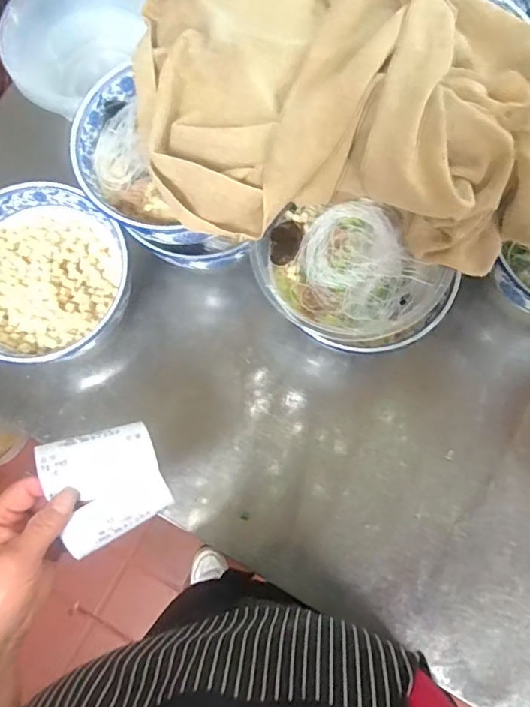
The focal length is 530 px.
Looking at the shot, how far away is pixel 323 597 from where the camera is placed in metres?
0.483

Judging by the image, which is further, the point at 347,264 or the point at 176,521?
the point at 176,521

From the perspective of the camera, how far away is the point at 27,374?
1.714ft

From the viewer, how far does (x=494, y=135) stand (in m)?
0.386

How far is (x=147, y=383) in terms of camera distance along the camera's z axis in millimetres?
532

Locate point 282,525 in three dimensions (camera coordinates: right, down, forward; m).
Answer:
(0.017, 0.164, 0.500)

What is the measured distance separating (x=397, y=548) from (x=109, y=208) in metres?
0.399

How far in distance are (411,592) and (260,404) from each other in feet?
0.731

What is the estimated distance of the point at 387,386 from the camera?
1.730 ft

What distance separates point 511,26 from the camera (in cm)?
45.7

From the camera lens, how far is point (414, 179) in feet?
1.283

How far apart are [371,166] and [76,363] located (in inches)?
13.36

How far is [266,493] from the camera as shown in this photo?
0.505m

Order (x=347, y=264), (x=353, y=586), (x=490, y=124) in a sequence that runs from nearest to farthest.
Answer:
(x=490, y=124) → (x=347, y=264) → (x=353, y=586)

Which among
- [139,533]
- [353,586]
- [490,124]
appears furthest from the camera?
[139,533]

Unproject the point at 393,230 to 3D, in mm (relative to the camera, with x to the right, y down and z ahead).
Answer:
(108, -103, 443)

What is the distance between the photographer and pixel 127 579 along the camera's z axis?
4.006 feet

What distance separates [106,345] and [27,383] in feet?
0.278

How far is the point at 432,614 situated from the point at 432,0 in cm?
51.8

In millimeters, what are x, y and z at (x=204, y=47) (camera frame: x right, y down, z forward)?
(-52, -262, 452)

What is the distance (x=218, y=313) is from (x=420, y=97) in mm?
270

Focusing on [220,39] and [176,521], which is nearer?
[220,39]

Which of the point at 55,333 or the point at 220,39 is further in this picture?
the point at 55,333
